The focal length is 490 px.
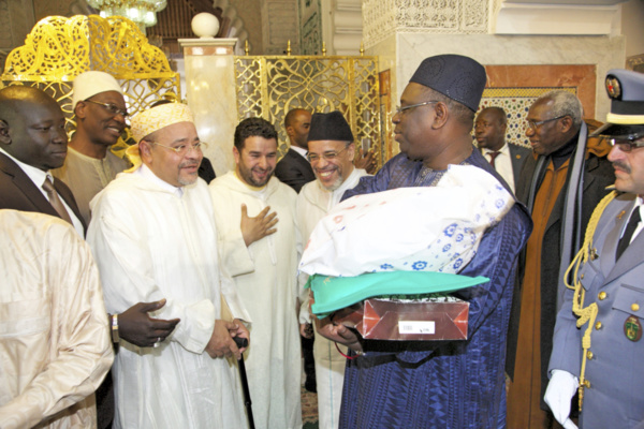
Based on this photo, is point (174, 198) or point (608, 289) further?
point (174, 198)

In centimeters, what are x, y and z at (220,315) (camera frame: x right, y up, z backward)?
(-59, -59, -287)

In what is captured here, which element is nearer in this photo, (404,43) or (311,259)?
(311,259)

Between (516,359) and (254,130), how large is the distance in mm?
2336

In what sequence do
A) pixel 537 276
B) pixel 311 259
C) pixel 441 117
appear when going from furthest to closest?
pixel 537 276
pixel 441 117
pixel 311 259

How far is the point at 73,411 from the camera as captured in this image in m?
1.81

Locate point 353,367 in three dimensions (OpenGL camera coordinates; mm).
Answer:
(136, -657, -2121)

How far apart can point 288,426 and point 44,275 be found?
2.32 m

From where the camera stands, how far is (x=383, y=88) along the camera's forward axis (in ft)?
17.0

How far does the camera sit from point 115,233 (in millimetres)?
2406

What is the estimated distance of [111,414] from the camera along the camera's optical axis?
256 centimetres

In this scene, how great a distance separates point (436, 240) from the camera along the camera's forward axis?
1.43 meters

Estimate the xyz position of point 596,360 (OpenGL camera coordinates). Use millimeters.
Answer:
(1038, -555, -1871)

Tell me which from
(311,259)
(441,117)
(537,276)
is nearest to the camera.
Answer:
(311,259)

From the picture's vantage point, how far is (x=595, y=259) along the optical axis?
6.57 ft

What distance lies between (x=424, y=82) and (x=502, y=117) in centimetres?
334

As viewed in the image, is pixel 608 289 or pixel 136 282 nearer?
pixel 608 289

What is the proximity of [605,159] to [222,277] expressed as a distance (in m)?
2.45

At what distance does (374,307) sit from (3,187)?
1751 mm

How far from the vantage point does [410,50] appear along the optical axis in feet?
15.6

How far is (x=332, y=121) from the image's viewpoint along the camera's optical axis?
346 centimetres

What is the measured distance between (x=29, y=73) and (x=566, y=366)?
5146mm

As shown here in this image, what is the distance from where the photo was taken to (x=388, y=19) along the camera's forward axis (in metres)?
4.91
